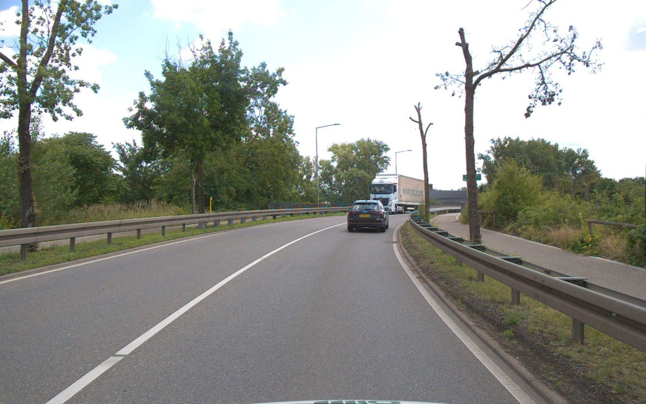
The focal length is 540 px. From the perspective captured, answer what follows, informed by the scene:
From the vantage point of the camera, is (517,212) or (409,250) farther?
(517,212)

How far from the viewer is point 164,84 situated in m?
22.9

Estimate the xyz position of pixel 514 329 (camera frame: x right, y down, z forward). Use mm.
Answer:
(2012, 1349, 5878)

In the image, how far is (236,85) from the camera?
24920 mm

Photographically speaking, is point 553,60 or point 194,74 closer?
point 553,60

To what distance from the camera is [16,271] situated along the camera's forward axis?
10.2 m

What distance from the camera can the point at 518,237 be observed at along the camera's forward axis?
18657 mm

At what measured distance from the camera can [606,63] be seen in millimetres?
11823

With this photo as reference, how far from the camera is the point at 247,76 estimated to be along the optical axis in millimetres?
25279

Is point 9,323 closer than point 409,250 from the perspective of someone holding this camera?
Yes

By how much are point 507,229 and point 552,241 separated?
4.85 m

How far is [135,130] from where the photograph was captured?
24123 millimetres

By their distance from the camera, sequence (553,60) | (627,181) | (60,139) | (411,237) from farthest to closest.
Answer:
1. (60,139)
2. (411,237)
3. (627,181)
4. (553,60)

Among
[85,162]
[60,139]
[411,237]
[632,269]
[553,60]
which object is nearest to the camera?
[632,269]

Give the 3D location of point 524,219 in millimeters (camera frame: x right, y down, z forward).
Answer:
(7222, 735, 20027)

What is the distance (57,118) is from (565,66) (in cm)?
1160

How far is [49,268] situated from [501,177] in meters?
17.7

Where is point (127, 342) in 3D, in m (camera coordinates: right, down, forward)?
(-2.15, 1.46, 5.82)

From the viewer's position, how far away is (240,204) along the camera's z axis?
134ft

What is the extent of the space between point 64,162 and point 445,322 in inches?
967

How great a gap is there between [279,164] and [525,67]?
114 ft

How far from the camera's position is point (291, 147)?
47.4 meters

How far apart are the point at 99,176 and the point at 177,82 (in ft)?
44.2
